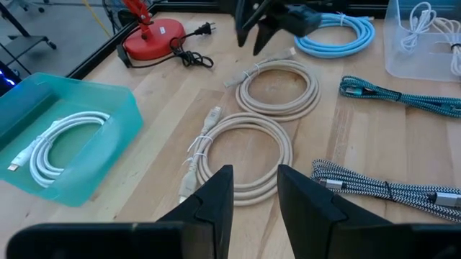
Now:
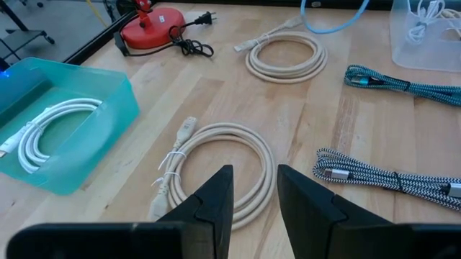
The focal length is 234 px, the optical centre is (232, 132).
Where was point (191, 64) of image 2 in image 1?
[192, 75]
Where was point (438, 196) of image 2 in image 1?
[425, 204]
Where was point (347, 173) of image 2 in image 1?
[341, 183]
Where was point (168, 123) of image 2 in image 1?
[171, 135]
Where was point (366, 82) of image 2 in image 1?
[360, 92]
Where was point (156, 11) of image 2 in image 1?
[157, 22]
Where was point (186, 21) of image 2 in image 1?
[186, 32]
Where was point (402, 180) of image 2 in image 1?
[392, 189]
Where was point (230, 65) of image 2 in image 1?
[230, 76]
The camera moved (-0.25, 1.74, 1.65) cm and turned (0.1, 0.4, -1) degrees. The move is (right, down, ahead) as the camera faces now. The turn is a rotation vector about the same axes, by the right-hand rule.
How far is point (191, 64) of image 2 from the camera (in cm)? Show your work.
Same point in image 1: (192, 75)
Lens distortion: small
Without the rotation = (192, 75) rotated by (-0.1, -0.4, 1) degrees = (191, 75)
Shift in y = 75 - 64 = 11 px
Pixels from centre = 75 - 132 = -57 px
Depth = (focal length × move down - pixels from centre × move ahead) / shift = (234 × 1.74 - (-57) × 1.65) / 11 = (407.16 - (-94.05)) / 11 = 501.21 / 11 = 45.6 cm
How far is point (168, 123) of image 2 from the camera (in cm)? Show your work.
Same point in image 1: (171, 135)
Lens distortion: small
Without the rotation = (171, 135) rotated by (-0.1, -0.4, 1) degrees = (169, 134)
Shift in y = 134 - 123 = 11 px
Pixels from centre = 134 - 132 = 2 px
Depth = (focal length × move down - pixels from centre × move ahead) / shift = (234 × 1.74 - 2 × 1.65) / 11 = (407.16 - 3.3) / 11 = 403.86 / 11 = 36.7 cm
